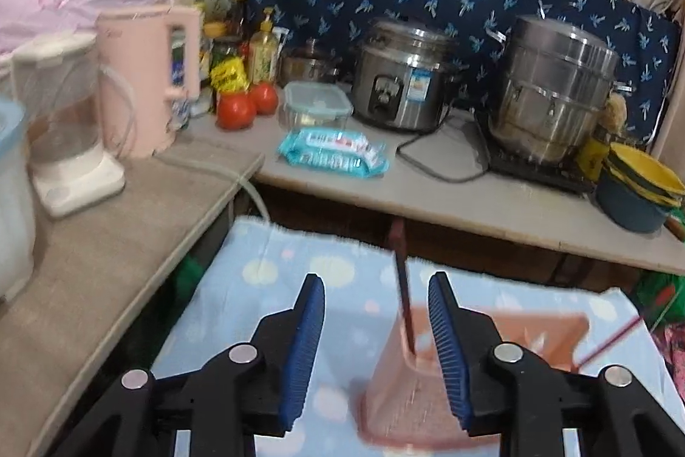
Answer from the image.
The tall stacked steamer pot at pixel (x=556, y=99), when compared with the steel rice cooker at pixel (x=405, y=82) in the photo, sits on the right.
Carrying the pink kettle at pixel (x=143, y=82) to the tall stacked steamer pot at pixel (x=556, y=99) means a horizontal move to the right in the frame.
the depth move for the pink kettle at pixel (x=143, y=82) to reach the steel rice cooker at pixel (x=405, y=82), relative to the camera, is farther
